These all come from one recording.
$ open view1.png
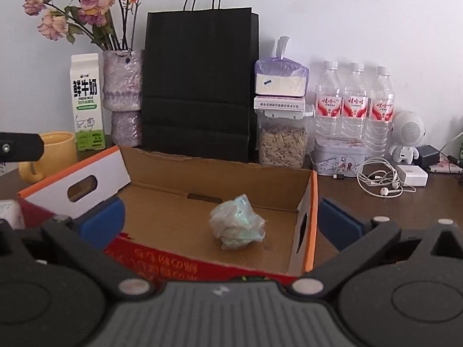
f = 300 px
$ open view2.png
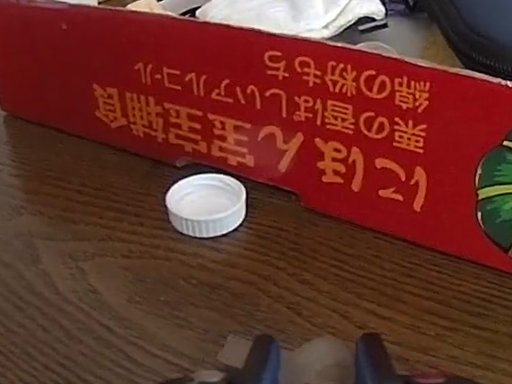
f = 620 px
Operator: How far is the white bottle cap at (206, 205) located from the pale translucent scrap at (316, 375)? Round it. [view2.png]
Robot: about 9 centimeters
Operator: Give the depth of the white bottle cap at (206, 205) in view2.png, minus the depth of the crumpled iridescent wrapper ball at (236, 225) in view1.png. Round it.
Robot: -9 centimeters
